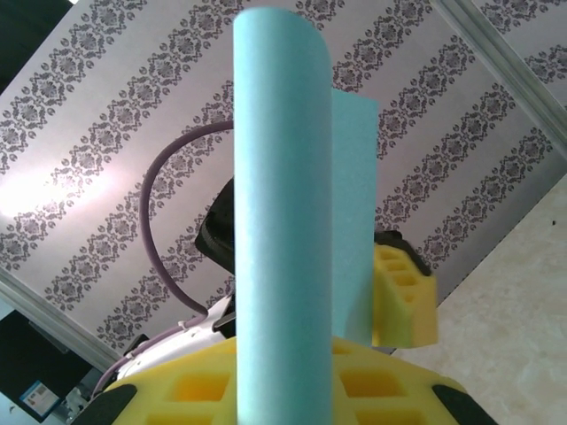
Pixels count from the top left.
Where along the depth axis is the curled sheet seen at <279, 222>, counting from the camera, in centimetres?
5.3 cm
Where along the depth axis is the point at <205, 294>, counting from the camera, in centimetres?
73.8 cm
Where along the depth axis is the point at <112, 127>, counting from the camera, in centimetres?
67.7 cm
Where along the depth axis is the point at <27, 138>, counting from the camera, in centimetres?
67.0 cm
Where along the depth axis is the point at <450, 86>, counting from the camera, in centimetres?
71.1 cm
Where along the depth axis is the point at <515, 300>, counting from the camera, in centimetres?
59.7 cm
I need to know if the point at <171, 235> is closer than 40 cm to the camera. True or false?
false
